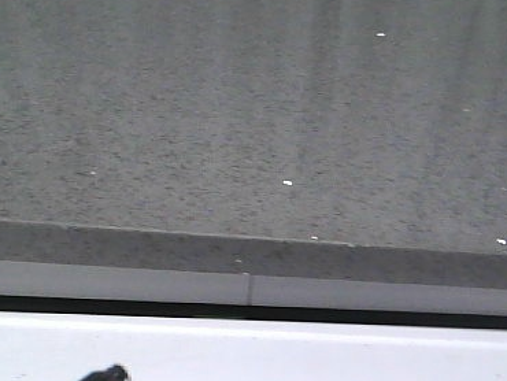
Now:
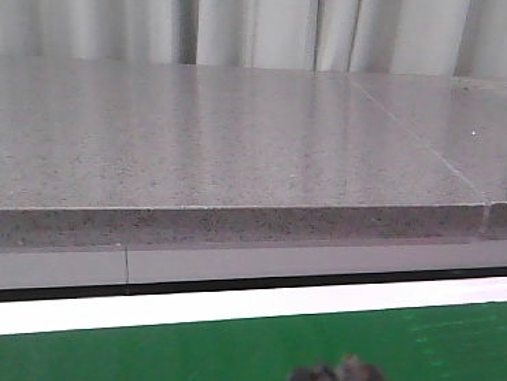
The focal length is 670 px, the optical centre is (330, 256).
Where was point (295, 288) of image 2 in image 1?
[438, 329]
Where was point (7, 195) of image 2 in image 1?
[127, 205]
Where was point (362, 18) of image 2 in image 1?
out of view
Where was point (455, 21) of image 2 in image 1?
out of view
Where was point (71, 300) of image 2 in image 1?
[189, 324]
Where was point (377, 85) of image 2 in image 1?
out of view
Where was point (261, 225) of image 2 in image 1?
[412, 267]
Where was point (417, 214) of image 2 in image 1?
out of view
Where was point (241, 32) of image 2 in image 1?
out of view
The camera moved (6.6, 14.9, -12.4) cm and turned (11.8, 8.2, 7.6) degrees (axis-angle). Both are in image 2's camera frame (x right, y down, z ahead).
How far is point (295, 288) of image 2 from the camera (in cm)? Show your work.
In image 1: (438, 329)
Lens distortion: small
Corrected for the turn = (438, 329) rotated by (-11.8, -8.2, -7.6) degrees = (362, 462)
Shift in y = 462 - 288 = 174 px
Pixels from centre = 462 - 256 = 206 px
Depth = (focal length * move down - pixels from centre * move ahead) / shift = (670 * 14.9 - 206 * (-12.4)) / 174 = (9983 - (-2554.4)) / 174 = 12537.4 / 174 = 72.1 cm
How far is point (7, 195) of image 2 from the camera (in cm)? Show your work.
In image 1: (127, 205)
Lens distortion: small
Corrected for the turn = (127, 205) rotated by (-11.8, -8.2, -7.6) degrees = (18, 380)
Shift in y = 380 - 195 = 185 px
Pixels from centre = 380 - 256 = 124 px
Depth = (focal length * move down - pixels from centre * move ahead) / shift = (670 * 14.9 - 124 * (-12.4)) / 185 = (9983 - (-1537.6)) / 185 = 11520.6 / 185 = 62.3 cm
